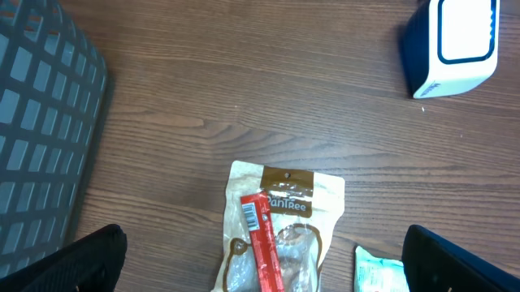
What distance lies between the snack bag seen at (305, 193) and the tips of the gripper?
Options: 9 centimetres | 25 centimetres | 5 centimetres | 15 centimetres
25 centimetres

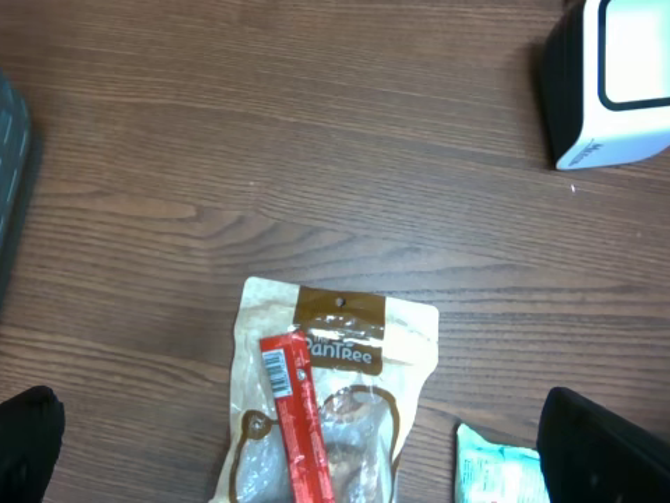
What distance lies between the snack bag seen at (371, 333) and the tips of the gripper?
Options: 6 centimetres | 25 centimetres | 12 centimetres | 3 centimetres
25 centimetres

